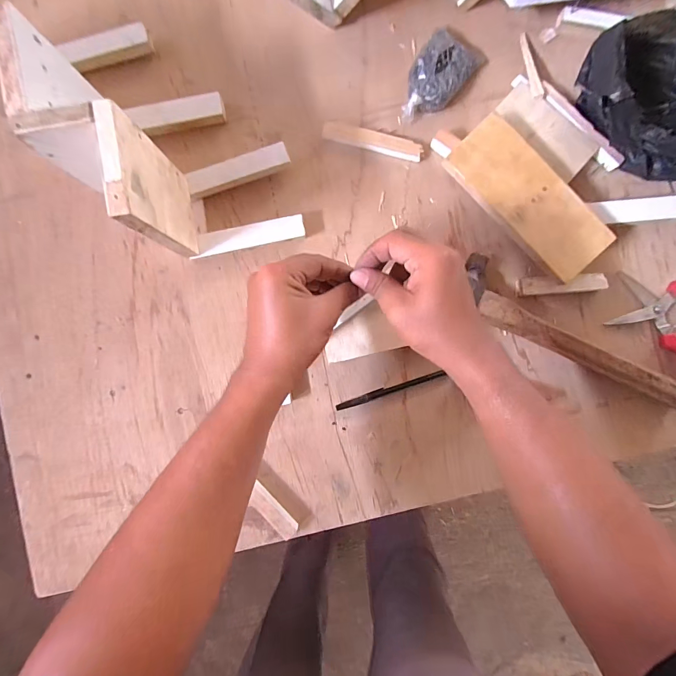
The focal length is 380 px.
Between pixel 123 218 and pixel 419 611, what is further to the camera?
pixel 419 611

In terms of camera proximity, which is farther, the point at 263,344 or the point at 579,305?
the point at 579,305

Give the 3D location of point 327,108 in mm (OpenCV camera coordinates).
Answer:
(-13, -289, 472)

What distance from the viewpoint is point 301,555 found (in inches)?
33.45

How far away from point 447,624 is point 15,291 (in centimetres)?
77.6

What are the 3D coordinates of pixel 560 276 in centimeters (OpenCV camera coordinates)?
(25.9, -7.1, 43.7)

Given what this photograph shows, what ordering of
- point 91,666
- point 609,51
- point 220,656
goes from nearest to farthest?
point 91,666, point 609,51, point 220,656

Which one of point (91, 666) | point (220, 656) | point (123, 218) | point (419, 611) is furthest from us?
point (220, 656)

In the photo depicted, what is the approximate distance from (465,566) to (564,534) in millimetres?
1075

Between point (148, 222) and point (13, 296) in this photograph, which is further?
point (13, 296)

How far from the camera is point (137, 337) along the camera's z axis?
0.452 meters

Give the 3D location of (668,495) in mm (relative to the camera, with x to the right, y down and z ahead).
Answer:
(1011, 481, 1148)

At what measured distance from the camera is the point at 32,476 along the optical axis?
43.6 cm

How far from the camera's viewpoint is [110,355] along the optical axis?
0.450 metres

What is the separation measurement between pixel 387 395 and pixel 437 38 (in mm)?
433

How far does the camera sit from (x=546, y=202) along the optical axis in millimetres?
429

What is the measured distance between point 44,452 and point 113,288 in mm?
208

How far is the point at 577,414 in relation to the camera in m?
0.459

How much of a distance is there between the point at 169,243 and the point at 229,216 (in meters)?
0.109

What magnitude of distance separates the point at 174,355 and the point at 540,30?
2.003 ft

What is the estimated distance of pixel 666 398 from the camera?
0.441 metres

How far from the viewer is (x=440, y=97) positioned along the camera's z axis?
45.2cm

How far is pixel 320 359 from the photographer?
458 mm
